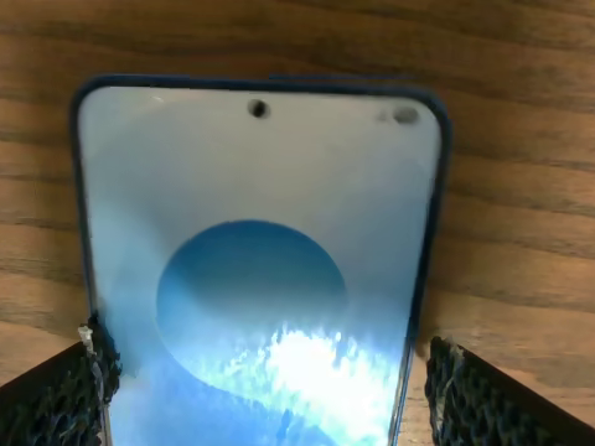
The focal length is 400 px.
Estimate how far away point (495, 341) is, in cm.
10.3
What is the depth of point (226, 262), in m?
0.090
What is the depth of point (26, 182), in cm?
9.0
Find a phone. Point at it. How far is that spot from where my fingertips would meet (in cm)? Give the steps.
Where the fingertips would meet: pixel (267, 366), depth ≈ 9.5 cm
Phone: pixel (259, 187), depth ≈ 8.5 cm
Ahead = object depth − fingertip depth = 8.5 − 9.5 = -1.0 cm
Right of the fingertips ≈ -0.2 cm
Down from the fingertips ≈ -4.1 cm
Distance = √(ahead² + right² + down²) = √((-1.0)² + (-0.2)² + (-4.1)²) = 4.2 cm
